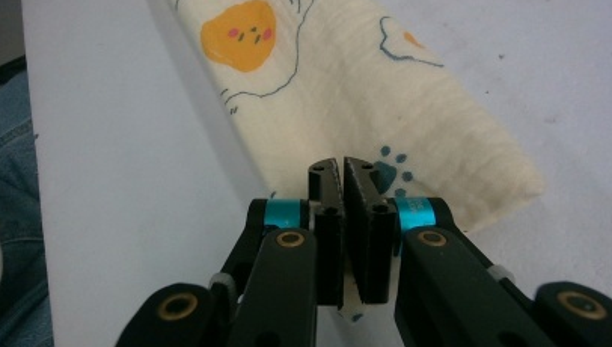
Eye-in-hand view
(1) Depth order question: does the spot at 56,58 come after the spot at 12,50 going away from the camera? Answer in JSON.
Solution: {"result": false}
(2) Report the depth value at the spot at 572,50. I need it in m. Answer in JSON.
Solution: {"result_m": 0.123}
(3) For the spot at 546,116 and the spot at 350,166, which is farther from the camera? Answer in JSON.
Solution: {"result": "spot at 546,116"}
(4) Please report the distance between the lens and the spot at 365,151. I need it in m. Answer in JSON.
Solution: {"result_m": 0.101}
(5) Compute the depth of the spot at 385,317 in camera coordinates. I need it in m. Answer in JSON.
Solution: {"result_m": 0.094}
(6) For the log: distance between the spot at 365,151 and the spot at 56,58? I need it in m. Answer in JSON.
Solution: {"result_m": 0.192}
